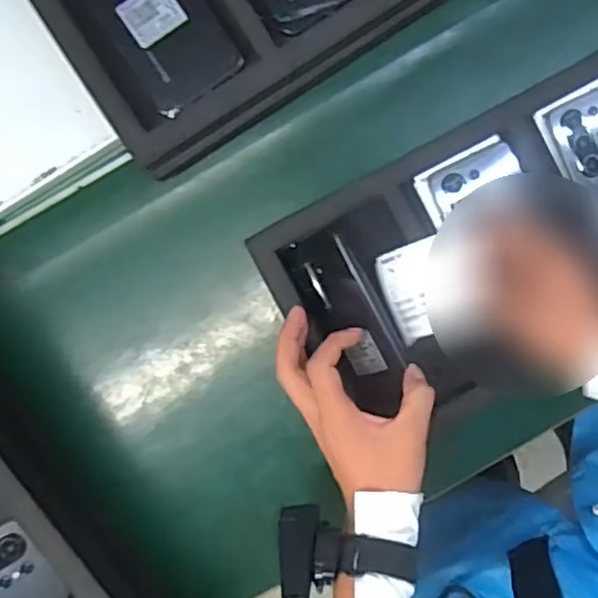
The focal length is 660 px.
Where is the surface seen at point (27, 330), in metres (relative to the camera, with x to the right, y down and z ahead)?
(-0.218, 0.024, 0.568)

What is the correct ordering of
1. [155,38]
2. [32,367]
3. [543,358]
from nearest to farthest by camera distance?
[543,358], [155,38], [32,367]

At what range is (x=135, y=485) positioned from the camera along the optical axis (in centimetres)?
62.1

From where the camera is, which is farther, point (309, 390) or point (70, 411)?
point (70, 411)

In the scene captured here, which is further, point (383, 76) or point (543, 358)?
point (383, 76)

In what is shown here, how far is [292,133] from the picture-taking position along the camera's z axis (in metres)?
0.565

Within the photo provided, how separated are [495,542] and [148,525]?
0.311m

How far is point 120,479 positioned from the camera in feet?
2.022

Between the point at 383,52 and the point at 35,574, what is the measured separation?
499 mm

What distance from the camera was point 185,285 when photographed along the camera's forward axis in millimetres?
613

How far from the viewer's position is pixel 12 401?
0.561 m

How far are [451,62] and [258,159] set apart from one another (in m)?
0.186

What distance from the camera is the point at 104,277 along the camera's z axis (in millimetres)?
589

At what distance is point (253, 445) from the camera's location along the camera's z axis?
1.947 ft

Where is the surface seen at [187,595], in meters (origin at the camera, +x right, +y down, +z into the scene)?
(-0.096, 0.266, 0.620)

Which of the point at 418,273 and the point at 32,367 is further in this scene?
the point at 32,367

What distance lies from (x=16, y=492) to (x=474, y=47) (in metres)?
0.512

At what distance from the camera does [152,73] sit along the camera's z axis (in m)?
0.503

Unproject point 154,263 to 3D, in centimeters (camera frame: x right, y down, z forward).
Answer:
(-12.4, -3.2, 59.7)

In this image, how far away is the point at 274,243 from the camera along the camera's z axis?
55.0 cm

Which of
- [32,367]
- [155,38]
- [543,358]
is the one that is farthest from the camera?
[32,367]

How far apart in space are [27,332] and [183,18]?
0.281m

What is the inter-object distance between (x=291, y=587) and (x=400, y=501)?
0.094 m
